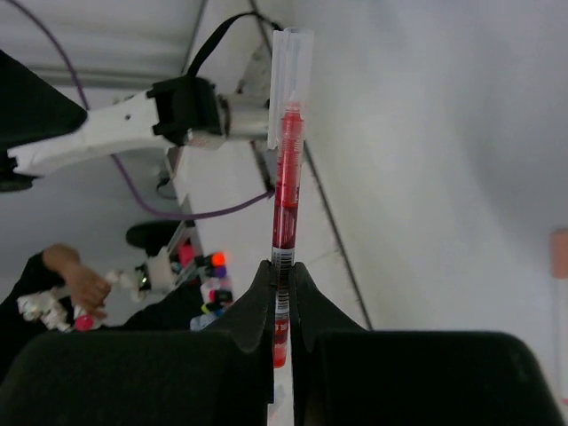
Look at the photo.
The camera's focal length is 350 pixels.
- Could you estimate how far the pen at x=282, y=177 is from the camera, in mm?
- It's about 129 millimetres away.
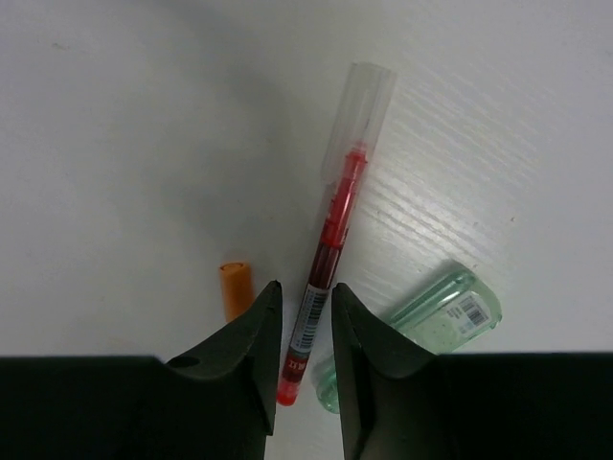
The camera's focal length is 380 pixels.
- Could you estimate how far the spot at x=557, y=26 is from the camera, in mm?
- It's about 132 millimetres away.
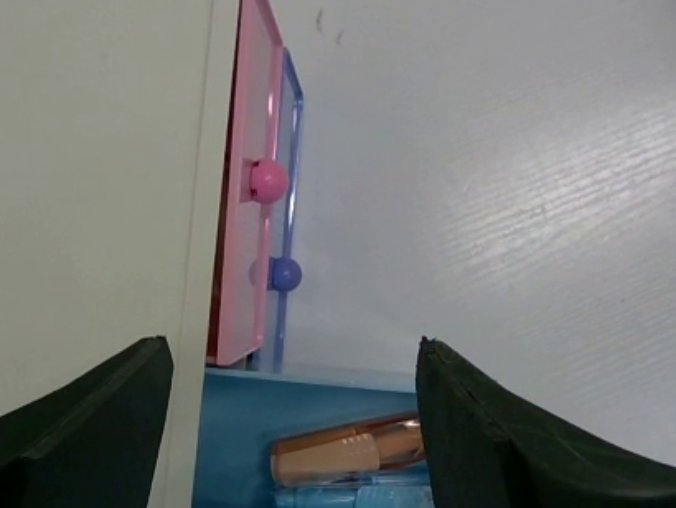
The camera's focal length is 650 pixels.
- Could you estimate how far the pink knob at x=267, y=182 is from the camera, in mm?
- It's about 269 millimetres away.
